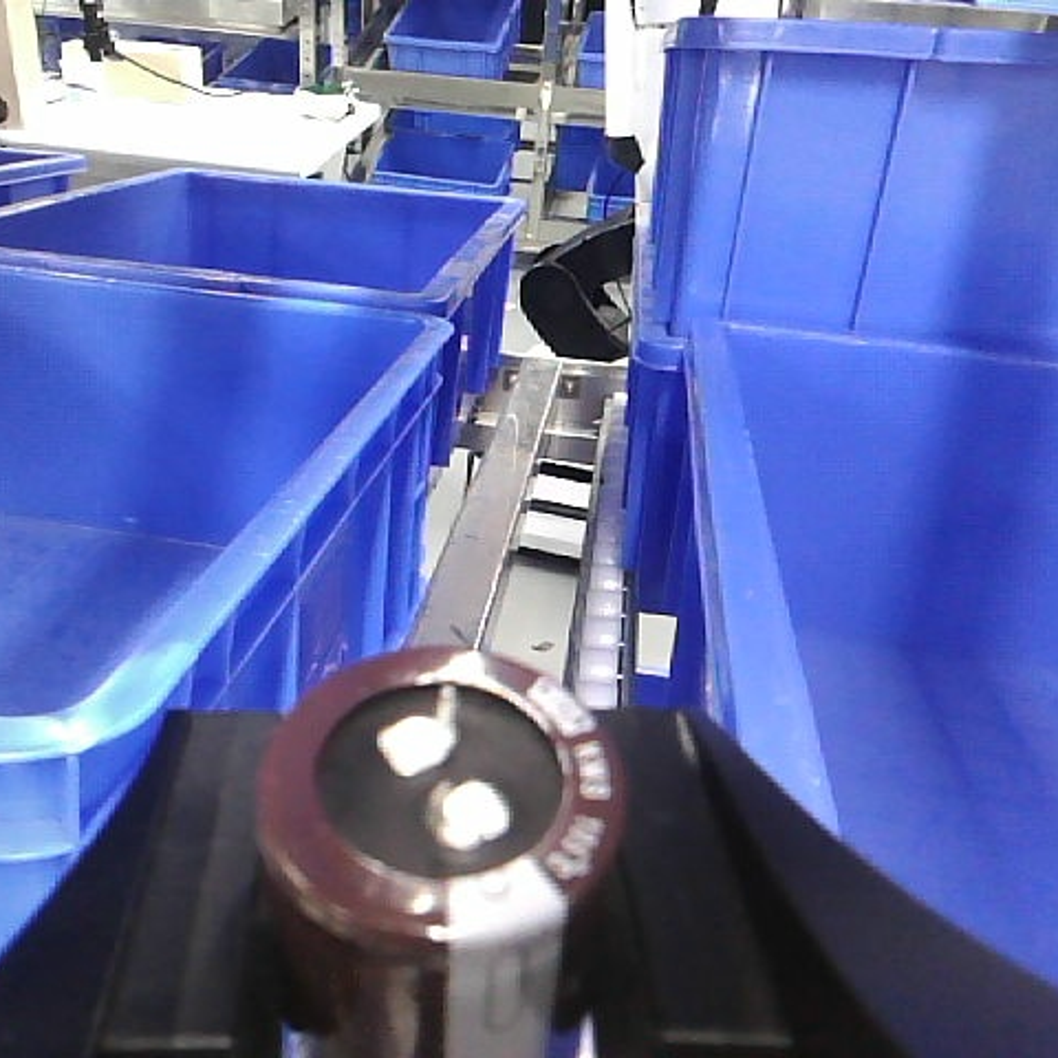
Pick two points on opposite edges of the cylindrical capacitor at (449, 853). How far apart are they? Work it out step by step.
Real size ≈ 2.6 cm
Opposite edges: (263, 853), (613, 853)
Size in the image = 613 - 263 = 350 px
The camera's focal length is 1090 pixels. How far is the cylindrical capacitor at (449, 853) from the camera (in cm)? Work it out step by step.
Depth = focal length · real size / size in the image = 1090 · 2.6 / 350 = 8.1 cm
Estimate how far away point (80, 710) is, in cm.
22.6
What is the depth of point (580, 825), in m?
0.084
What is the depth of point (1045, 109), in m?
0.498
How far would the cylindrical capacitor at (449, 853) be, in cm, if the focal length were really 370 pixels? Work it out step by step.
Depth = focal length · real size / size in the image = 370 · 2.6 / 350 = 2.7 cm
